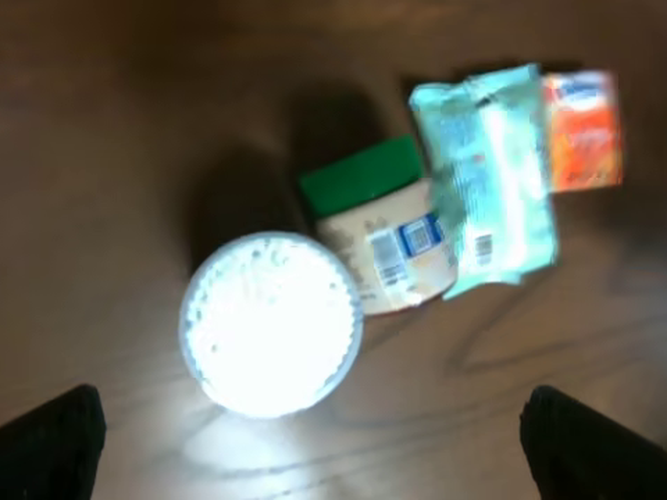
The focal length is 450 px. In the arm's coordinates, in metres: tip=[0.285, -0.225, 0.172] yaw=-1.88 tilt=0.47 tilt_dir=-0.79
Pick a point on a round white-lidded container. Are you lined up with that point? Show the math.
Round white-lidded container: at (273, 324)
Going straight down, the gripper lands at: (255, 323)
Offset right in the picture: about 0.008 m
Offset up in the picture: about -0.001 m
Picture right, in the arm's axes = (cos(yaw), sin(yaw)) = (cos(-1.88), sin(-1.88)) = (-0.304, -0.953)
Picture up, in the arm's axes = (-sin(yaw), cos(yaw)) = (0.953, -0.304)
Move = offset right * picture right + offset up * picture up = 0.008 * (-0.304, -0.953) + (-0.001) * (0.953, -0.304) = (-0.003, -0.007) m
Target = tip + move = (0.285, -0.225) + (-0.003, -0.007) = (0.282, -0.232) m
Length of the move = sqrt((-0.003)^2 + (-0.007)^2) = 0.008 m
Lined up (within 0.02 m)? 0.008 < 0.02, so yes
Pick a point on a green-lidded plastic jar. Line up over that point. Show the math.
Green-lidded plastic jar: at (384, 228)
Going straight down, the gripper lands at: (255, 323)
Offset right in the picture: about 0.064 m
Offset up in the picture: about 0.040 m
Picture right, in the arm's axes = (cos(yaw), sin(yaw)) = (cos(-1.88), sin(-1.88)) = (-0.304, -0.953)
Picture up, in the arm's axes = (-sin(yaw), cos(yaw)) = (0.953, -0.304)
Move = offset right * picture right + offset up * picture up = 0.064 * (-0.304, -0.953) + 0.040 * (0.953, -0.304) = (0.019, -0.073) m
Target = tip + move = (0.285, -0.225) + (0.019, -0.073) = (0.304, -0.298) m
Length of the move = sqrt(0.019^2 + (-0.073)^2) = 0.075 m
Lined up already (within 0.02 m)? 0.075 >= 0.02, so no
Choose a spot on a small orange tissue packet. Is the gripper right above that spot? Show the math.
Small orange tissue packet: at (582, 131)
Going straight down, the gripper lands at: (255, 323)
Offset right in the picture: about 0.206 m
Offset up in the picture: about 0.102 m
Picture right, in the arm's axes = (cos(yaw), sin(yaw)) = (cos(-1.88), sin(-1.88)) = (-0.304, -0.953)
Picture up, in the arm's axes = (-sin(yaw), cos(yaw)) = (0.953, -0.304)
Move = offset right * picture right + offset up * picture up = 0.206 * (-0.304, -0.953) + 0.102 * (0.953, -0.304) = (0.035, -0.227) m
Target = tip + move = (0.285, -0.225) + (0.035, -0.227) = (0.320, -0.452) m
Length of the move = sqrt(0.035^2 + (-0.227)^2) = 0.230 m
Lined up (within 0.02 m)? 0.230 >= 0.02, so no
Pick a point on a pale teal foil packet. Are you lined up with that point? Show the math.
Pale teal foil packet: at (484, 175)
Going straight down, the gripper lands at: (255, 323)
Offset right in the picture: about 0.143 m
Offset up in the picture: about 0.073 m
Picture right, in the arm's axes = (cos(yaw), sin(yaw)) = (cos(-1.88), sin(-1.88)) = (-0.304, -0.953)
Picture up, in the arm's axes = (-sin(yaw), cos(yaw)) = (0.953, -0.304)
Move = offset right * picture right + offset up * picture up = 0.143 * (-0.304, -0.953) + 0.073 * (0.953, -0.304) = (0.026, -0.158) m
Target = tip + move = (0.285, -0.225) + (0.026, -0.158) = (0.311, -0.383) m
Length of the move = sqrt(0.026^2 + (-0.158)^2) = 0.160 m
Lined up (within 0.02 m)? 0.160 >= 0.02, so no
